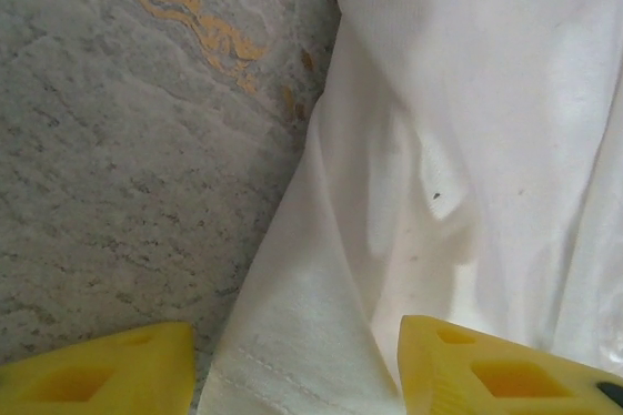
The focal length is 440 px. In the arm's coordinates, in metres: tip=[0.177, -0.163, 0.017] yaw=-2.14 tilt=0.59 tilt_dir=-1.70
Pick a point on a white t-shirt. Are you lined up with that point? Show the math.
White t-shirt: at (481, 131)
Spot straight below the gripper: (293, 339)
Gap right in the picture: about 0.064 m
Gap up in the picture: about 0.041 m
Picture right, in the arm's axes = (cos(yaw), sin(yaw)) = (cos(-2.14), sin(-2.14)) = (-0.539, -0.842)
Picture up, in the arm's axes = (-sin(yaw), cos(yaw)) = (0.842, -0.539)
Move = gap right * picture right + gap up * picture up = 0.064 * (-0.539, -0.842) + 0.041 * (0.842, -0.539) = (0.000, -0.076) m
Goal = tip + move = (0.177, -0.163) + (0.000, -0.076) = (0.177, -0.239) m
Distance to move = sqrt(0.000^2 + (-0.076)^2) = 0.076 m
Lined up (within 0.02 m)? 0.076 >= 0.02, so no
